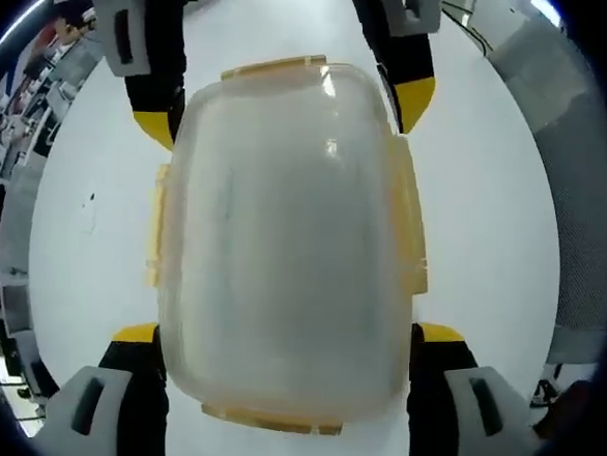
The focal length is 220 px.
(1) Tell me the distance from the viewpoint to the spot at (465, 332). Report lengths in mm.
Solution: 116 millimeters, roughly.
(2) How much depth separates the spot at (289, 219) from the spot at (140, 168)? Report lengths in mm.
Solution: Close to 66 millimeters.
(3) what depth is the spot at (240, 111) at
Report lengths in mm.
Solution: 128 millimeters.
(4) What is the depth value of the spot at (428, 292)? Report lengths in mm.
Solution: The spot at (428, 292) sits about 127 millimeters away.
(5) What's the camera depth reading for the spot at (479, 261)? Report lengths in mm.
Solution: The camera is 124 millimeters from the spot at (479, 261).
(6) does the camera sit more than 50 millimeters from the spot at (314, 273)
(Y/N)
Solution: Y
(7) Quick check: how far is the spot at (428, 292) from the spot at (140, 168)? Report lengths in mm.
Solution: Looks like 291 millimeters.
